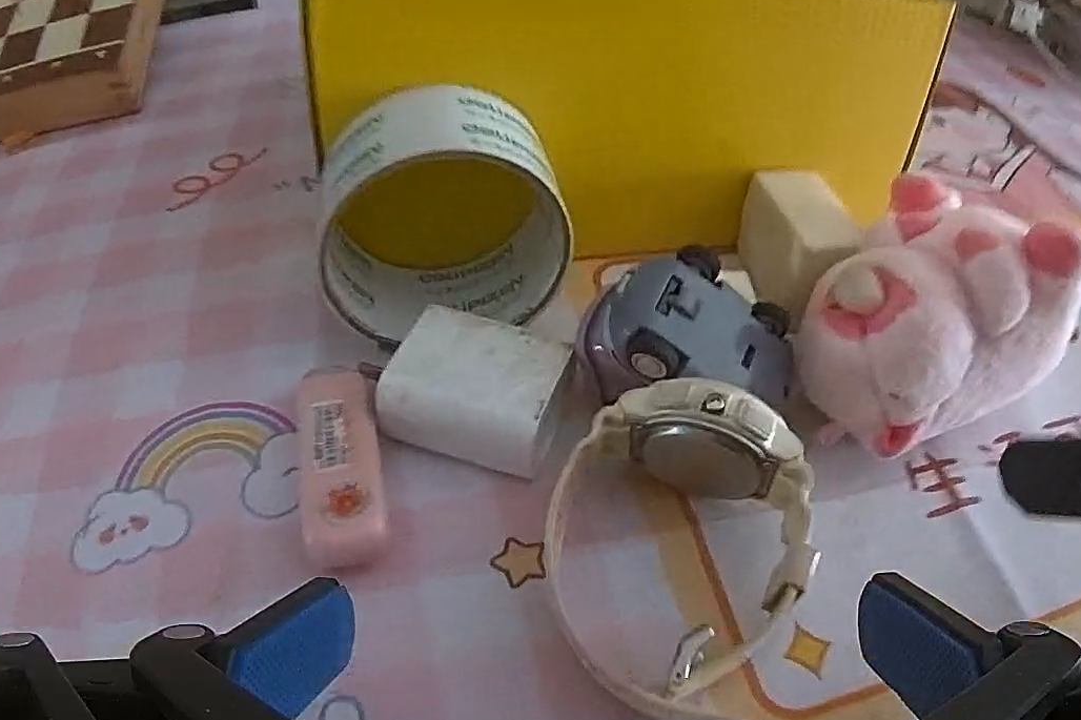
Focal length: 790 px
If a push sent the grey toy car sliding away from the white charger block @ (470, 386), which direction would it head from the camera's viewpoint, left or right?
1. right
2. left
Answer: 1. right
Does moving the white charger block @ (470, 386) leftward, as the camera sees it, eat into the gap between it and the white wristwatch?
1. yes
2. no
Answer: 2. no
Suppose the image were accidentally flipped left-to-right. On which side of centre would the white wristwatch then be, left or right?
1. right
2. left
Answer: 2. left
